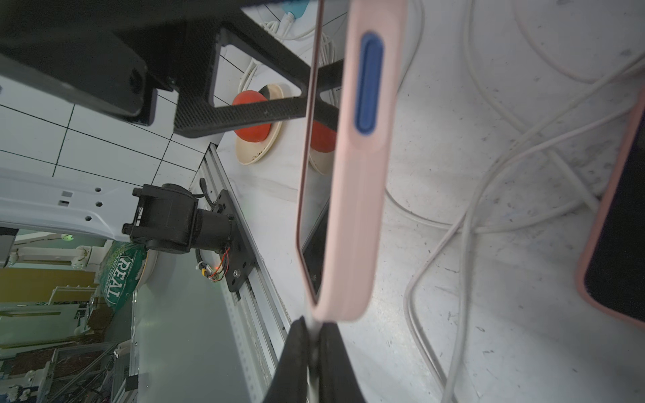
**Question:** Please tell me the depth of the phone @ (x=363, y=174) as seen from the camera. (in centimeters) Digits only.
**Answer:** 4.7

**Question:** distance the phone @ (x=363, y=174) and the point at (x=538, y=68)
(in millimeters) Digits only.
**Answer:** 216

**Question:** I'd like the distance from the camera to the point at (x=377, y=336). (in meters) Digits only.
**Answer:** 0.199

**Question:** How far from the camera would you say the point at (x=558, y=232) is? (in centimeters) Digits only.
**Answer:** 14.0

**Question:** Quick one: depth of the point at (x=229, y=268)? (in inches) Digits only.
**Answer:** 14.8

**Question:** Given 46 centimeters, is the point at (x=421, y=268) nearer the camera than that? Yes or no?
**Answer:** Yes.

